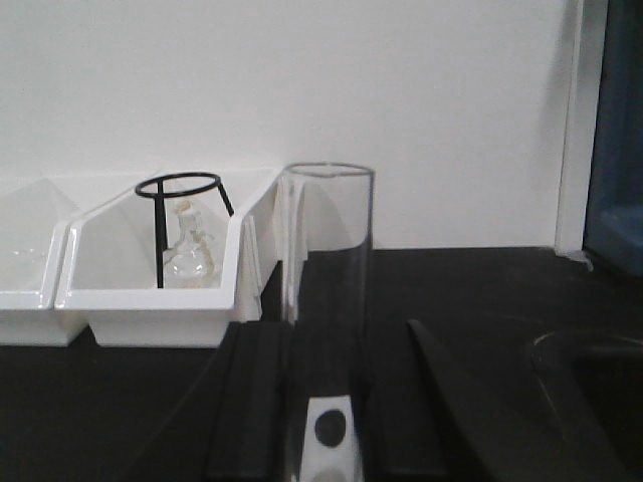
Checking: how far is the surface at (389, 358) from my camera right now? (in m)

It's about 0.094 m away.

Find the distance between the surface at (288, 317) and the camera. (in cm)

10.4 cm or so.

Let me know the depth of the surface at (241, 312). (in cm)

It's roughly 43.8 cm from the lens.

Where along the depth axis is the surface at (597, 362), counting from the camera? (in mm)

Roughly 385 mm from the viewpoint.

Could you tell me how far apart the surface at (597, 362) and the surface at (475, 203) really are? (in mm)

I get 238 mm.

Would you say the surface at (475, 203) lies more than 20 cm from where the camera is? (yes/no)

yes

